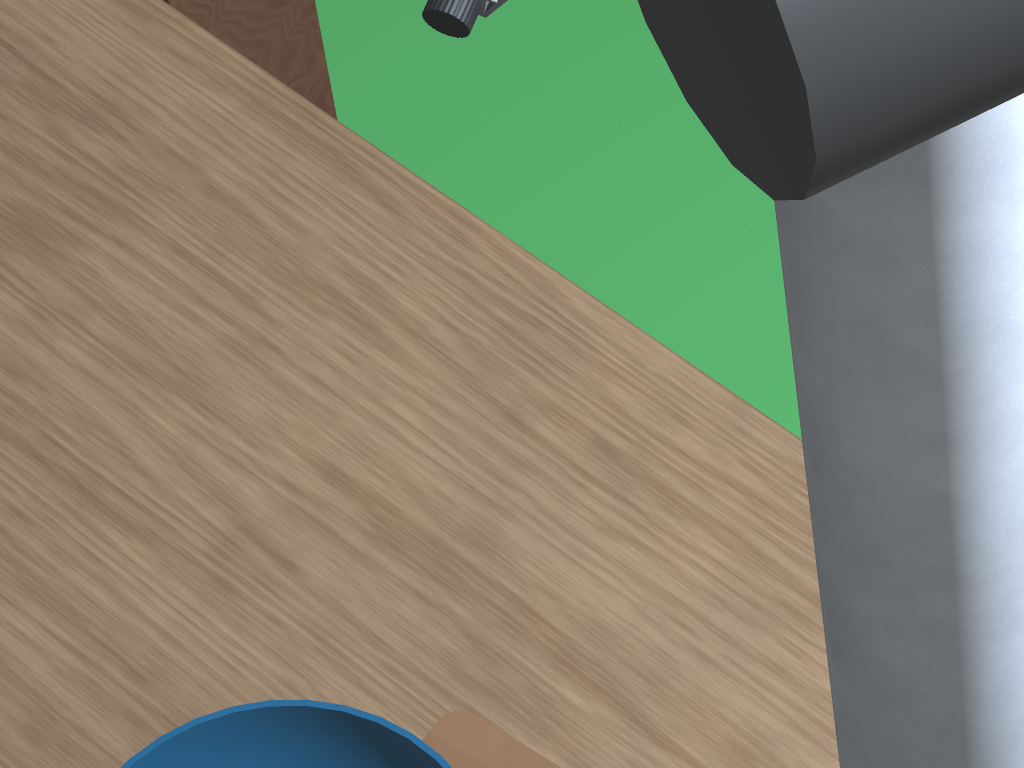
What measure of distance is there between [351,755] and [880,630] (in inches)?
19.05

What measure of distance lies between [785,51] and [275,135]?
93.7cm

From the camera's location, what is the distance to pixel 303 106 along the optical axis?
68.97 inches

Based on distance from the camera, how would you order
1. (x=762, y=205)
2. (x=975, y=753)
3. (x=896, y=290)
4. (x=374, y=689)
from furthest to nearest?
(x=762, y=205), (x=374, y=689), (x=975, y=753), (x=896, y=290)

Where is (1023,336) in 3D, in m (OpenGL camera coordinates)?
(0.140, 0.013, -0.953)

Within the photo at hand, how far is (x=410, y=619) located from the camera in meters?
1.589

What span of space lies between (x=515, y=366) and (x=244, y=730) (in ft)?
0.840

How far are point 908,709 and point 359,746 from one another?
1.491 feet

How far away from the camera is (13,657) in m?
1.592

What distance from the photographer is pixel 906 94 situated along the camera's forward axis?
0.840m

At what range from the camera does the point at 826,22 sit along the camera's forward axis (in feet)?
2.692

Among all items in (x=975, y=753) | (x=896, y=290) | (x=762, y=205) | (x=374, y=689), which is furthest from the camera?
(x=762, y=205)

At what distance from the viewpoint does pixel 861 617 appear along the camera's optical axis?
3.475ft

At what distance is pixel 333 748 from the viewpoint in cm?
150.0

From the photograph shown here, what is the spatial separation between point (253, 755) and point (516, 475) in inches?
8.05

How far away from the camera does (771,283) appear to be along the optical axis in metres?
2.740

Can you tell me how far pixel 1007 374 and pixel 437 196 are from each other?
780mm

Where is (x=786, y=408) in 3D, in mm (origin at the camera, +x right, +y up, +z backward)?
(212, -19, -2677)

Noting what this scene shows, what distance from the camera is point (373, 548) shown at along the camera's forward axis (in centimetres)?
161.0

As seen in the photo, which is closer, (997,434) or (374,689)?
(997,434)

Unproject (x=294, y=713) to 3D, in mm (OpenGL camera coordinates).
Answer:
(-93, -141, -1488)
